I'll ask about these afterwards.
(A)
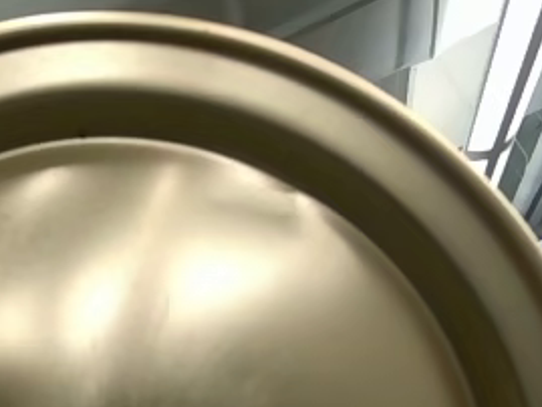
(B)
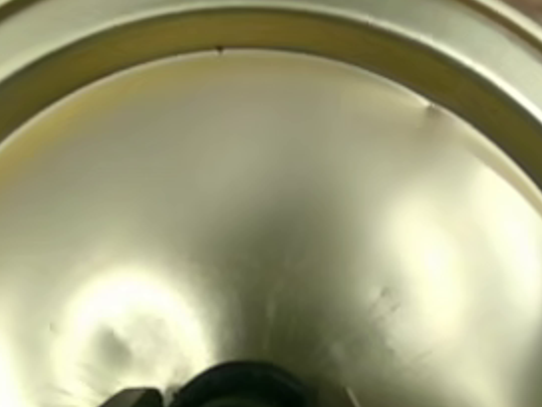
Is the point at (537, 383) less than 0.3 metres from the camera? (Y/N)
Y

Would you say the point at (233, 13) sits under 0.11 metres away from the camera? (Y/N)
N

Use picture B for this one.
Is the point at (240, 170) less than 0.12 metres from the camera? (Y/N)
N

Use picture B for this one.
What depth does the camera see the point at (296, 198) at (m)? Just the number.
0.15

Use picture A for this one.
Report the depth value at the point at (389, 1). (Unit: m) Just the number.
2.65

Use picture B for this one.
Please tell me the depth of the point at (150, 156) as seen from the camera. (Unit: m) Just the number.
0.16

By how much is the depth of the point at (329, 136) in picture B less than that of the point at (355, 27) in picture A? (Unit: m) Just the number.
2.56

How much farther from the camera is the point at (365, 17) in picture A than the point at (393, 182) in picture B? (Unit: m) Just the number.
2.53

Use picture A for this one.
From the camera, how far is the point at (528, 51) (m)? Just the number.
2.45

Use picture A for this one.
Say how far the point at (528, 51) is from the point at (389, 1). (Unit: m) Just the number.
0.47

